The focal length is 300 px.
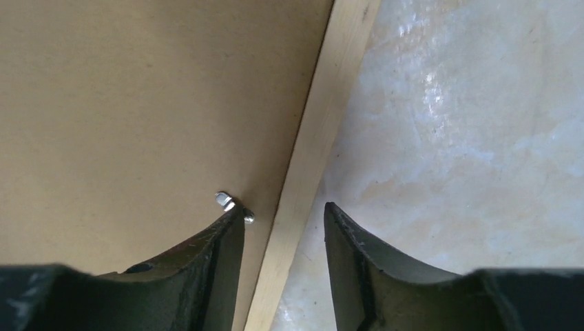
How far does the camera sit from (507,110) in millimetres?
125

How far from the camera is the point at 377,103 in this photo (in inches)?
5.16

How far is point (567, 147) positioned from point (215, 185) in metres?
0.163

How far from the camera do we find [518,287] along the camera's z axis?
32 mm

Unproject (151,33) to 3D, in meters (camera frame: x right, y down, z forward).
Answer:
(-0.061, -0.058, 0.128)

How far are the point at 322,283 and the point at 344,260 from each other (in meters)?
0.092

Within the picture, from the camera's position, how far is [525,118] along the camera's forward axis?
125 mm

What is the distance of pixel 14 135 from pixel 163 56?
10.4 cm

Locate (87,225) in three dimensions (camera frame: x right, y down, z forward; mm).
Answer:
(-126, 35, 181)

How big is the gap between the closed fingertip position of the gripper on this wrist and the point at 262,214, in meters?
0.016

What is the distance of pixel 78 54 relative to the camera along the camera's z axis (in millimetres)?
137

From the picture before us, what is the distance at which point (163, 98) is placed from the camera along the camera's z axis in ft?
0.458

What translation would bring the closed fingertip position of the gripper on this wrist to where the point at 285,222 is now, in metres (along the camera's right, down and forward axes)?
(0.000, 0.008, 0.009)

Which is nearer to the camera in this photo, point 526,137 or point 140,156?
point 526,137

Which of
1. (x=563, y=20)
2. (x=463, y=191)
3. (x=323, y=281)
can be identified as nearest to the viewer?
(x=563, y=20)

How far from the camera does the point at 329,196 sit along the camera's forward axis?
154 mm

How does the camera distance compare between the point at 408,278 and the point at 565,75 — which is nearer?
the point at 408,278

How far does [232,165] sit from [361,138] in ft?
0.212

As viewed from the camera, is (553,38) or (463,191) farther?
(463,191)

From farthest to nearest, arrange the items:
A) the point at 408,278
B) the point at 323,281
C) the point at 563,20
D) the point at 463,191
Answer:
the point at 323,281 > the point at 463,191 > the point at 563,20 > the point at 408,278

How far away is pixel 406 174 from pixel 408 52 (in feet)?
0.183

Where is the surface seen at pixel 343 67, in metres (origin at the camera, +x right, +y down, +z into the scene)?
(0.021, -0.041, 0.123)

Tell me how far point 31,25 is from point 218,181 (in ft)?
0.362

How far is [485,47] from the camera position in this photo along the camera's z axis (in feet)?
0.382

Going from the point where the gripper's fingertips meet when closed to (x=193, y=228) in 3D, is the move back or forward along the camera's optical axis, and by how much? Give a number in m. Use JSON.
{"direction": "forward", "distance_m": 0.021}

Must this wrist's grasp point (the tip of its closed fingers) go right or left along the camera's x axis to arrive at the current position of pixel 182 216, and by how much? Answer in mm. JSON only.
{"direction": "left", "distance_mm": 58}

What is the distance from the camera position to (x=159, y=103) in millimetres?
141
